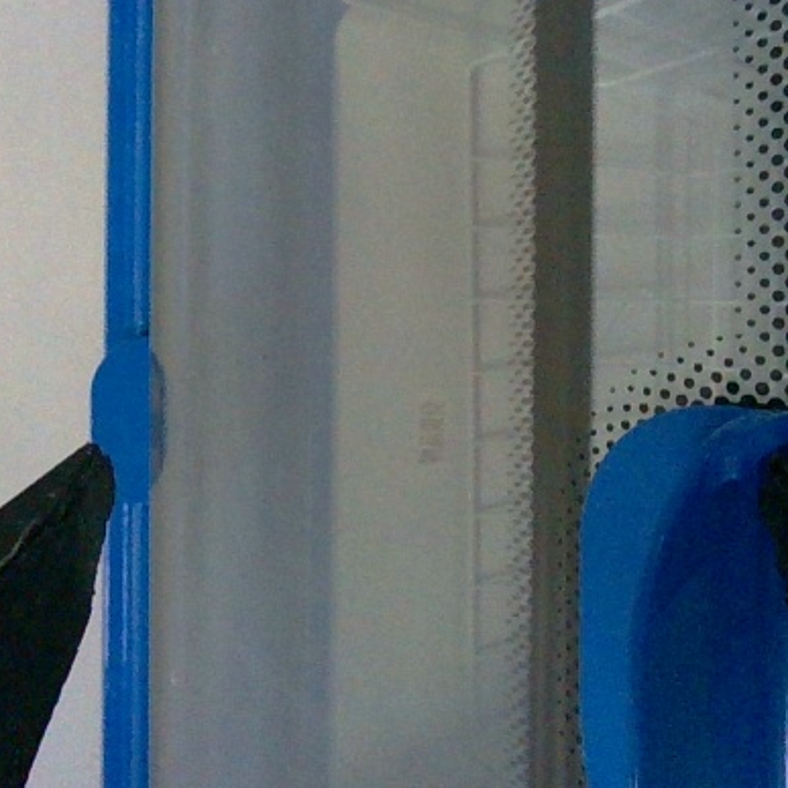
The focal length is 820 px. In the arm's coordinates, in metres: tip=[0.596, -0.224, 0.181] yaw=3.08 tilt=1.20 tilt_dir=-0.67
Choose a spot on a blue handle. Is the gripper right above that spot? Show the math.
Blue handle: at (697, 603)
Going straight down, the gripper lands at: (579, 472)
Offset right in the picture: about 0.019 m
Offset up in the picture: about -0.013 m
Picture right, in the arm's axes = (cos(yaw), sin(yaw)) = (cos(3.08), sin(3.08)) = (-0.998, 0.062)
Picture up, in the arm's axes = (-sin(yaw), cos(yaw)) = (-0.062, -0.998)
Move = offset right * picture right + offset up * picture up = 0.019 * (-0.998, 0.062) + (-0.013) * (-0.062, -0.998) = (-0.018, 0.014) m
Target = tip + move = (0.596, -0.224) + (-0.018, 0.014) = (0.578, -0.210) m
Distance to move = sqrt((-0.018)^2 + 0.014^2) = 0.023 m
Lined up (within 0.02 m)? 0.023 >= 0.02, so no
